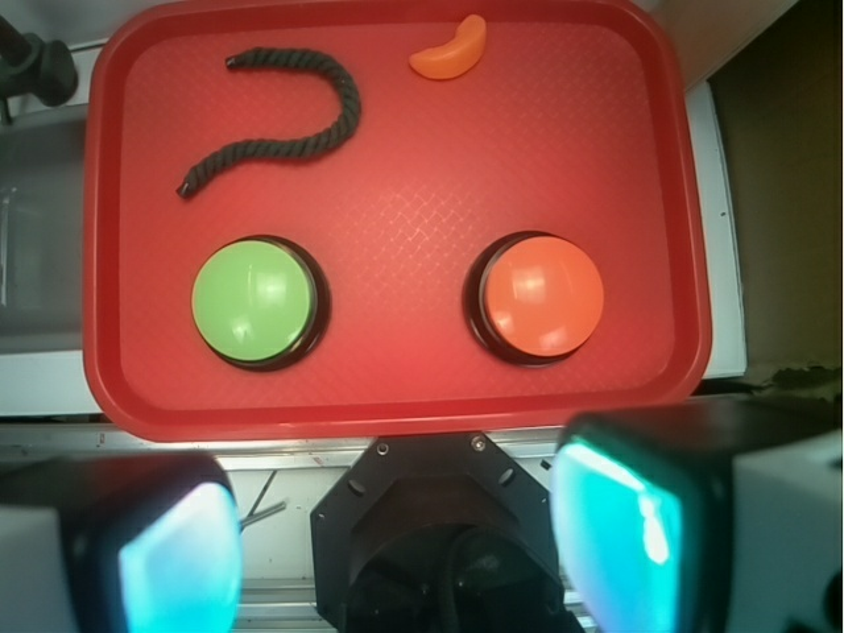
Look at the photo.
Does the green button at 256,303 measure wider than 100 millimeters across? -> No.
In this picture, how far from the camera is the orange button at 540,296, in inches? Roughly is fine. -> 10 inches.
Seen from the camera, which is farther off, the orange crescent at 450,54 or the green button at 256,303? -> The orange crescent.
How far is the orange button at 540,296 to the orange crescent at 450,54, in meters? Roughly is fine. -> 0.17 meters.
